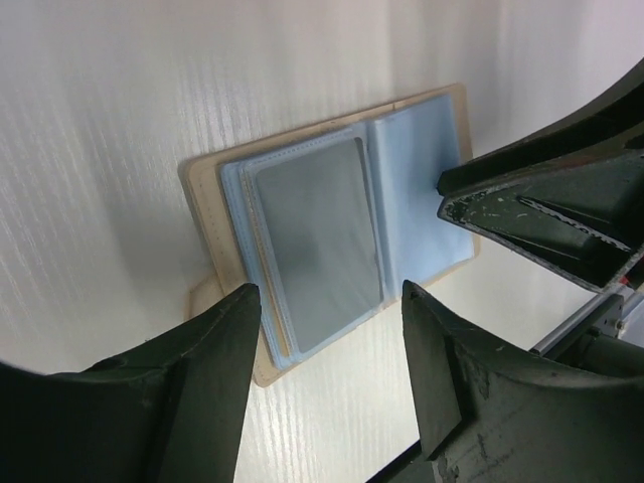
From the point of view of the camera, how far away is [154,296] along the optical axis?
142 millimetres

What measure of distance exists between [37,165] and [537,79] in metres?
0.28

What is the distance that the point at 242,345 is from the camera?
117mm

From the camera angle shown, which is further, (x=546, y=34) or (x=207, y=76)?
(x=546, y=34)

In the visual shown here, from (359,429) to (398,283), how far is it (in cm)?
9.3

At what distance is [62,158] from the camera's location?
11.6 centimetres

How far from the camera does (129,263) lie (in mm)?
134

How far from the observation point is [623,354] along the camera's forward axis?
371mm

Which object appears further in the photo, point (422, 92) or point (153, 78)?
point (422, 92)

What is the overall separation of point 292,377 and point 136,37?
15.3 centimetres

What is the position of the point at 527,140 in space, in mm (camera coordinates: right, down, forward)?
(98, -50, 190)

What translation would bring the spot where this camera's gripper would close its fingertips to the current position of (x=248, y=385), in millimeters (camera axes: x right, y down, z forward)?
(-26, 27, -23)

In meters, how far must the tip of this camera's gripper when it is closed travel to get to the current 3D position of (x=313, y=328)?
0.04

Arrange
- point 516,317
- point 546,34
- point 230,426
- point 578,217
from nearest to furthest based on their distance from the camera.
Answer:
point 230,426 < point 578,217 < point 546,34 < point 516,317

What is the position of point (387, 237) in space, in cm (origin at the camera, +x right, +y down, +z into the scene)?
(3.1, -0.2, 20.0)

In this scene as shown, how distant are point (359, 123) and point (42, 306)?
0.458 feet

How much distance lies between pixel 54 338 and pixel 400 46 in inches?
7.19

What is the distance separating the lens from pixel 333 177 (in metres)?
0.17

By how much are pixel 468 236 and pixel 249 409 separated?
162 millimetres

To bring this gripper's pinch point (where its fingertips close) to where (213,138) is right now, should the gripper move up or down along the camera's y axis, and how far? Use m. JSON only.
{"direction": "up", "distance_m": 0.057}

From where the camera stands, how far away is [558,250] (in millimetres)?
183

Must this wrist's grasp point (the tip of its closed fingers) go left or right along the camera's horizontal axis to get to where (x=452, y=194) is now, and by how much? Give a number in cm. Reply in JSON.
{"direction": "right", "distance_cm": 5.8}

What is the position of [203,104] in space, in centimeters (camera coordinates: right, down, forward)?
(-4.3, -4.8, 13.7)

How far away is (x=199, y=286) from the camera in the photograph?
15.1 cm

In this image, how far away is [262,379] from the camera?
0.18 m

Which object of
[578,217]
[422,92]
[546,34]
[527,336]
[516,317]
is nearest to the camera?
[578,217]
